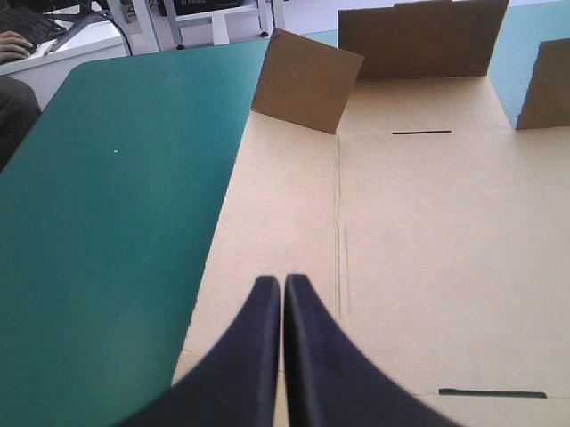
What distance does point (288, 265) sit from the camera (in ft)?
1.094

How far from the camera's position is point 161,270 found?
36.1 centimetres

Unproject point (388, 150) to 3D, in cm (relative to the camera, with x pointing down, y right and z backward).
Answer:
(-4.2, 10.9, -45.1)

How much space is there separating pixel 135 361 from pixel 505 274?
0.874ft

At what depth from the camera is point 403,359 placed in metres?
0.279

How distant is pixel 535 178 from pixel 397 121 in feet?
0.497

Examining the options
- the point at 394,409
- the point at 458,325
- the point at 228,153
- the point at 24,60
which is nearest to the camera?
the point at 394,409

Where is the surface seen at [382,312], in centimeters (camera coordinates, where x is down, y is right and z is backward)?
(8.4, 7.0, -30.7)

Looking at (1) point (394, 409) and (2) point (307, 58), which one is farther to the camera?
(2) point (307, 58)

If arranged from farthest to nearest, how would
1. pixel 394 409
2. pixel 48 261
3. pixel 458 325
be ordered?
pixel 48 261, pixel 458 325, pixel 394 409

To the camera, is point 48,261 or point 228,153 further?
point 228,153

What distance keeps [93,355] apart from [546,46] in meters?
0.452

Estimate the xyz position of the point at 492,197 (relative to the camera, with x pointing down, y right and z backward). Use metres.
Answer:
(0.005, 0.181, -0.381)

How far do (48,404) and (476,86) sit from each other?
520 millimetres

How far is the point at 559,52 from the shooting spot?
40.3cm

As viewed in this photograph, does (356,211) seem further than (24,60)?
No

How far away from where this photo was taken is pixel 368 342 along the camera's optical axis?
29.1cm

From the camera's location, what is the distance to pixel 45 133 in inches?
21.93

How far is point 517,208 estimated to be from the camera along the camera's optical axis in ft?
1.209

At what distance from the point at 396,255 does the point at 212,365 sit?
0.288 m

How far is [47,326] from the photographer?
1.088 ft

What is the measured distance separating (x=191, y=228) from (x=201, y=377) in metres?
0.332

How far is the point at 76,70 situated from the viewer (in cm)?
69.9
